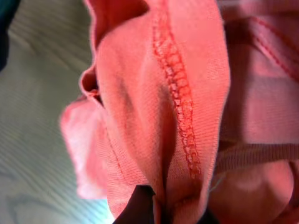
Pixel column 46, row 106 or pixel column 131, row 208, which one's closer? Pretty sure it's pixel column 131, row 208.
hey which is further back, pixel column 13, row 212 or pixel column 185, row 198 Pixel column 13, row 212 is deeper.
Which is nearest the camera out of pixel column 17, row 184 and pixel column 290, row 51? That would be pixel column 290, row 51.
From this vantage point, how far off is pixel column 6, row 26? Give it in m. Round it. Pixel column 6, row 26 sits about 0.35 meters away.
